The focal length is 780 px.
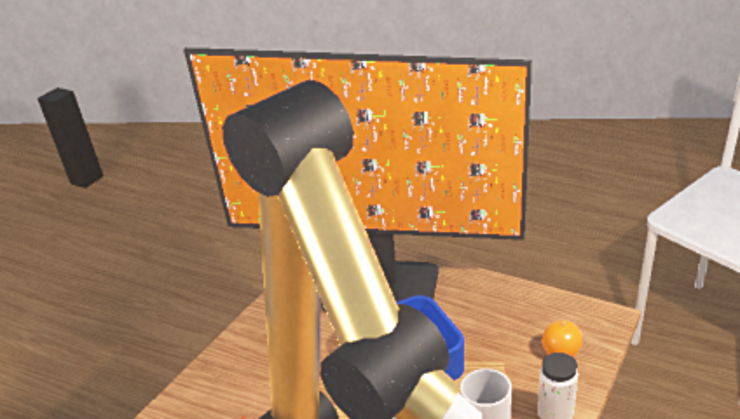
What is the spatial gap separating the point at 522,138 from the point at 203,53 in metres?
0.547

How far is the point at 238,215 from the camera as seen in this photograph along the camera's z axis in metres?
1.561

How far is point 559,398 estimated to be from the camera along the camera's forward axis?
3.975 ft

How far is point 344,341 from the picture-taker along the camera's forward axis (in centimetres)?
77.0

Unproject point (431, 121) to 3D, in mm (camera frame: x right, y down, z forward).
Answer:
(107, -151, 1367)

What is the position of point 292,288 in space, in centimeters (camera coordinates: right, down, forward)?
(-8.9, 9.3, 93.3)

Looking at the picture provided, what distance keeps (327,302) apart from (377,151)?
26.45 inches

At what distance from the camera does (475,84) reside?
1.314 metres

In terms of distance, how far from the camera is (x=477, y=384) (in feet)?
4.109

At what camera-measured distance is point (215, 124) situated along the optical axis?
145.7 cm

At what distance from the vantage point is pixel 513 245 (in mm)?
2787

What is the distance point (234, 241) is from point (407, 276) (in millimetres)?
1446

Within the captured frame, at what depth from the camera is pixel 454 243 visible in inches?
111.28
